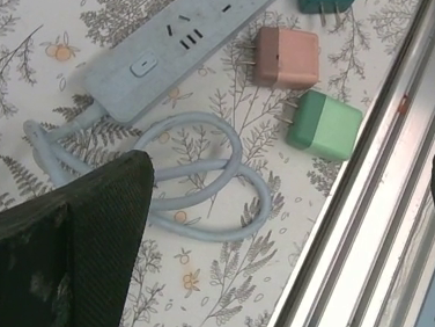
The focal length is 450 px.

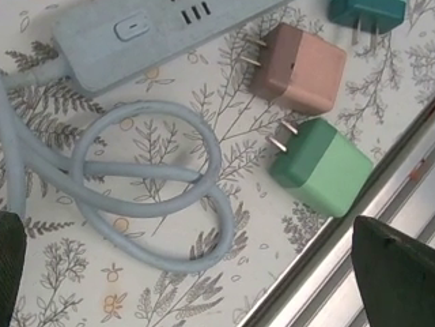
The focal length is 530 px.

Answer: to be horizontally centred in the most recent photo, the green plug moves left.
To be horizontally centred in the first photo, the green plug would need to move left.
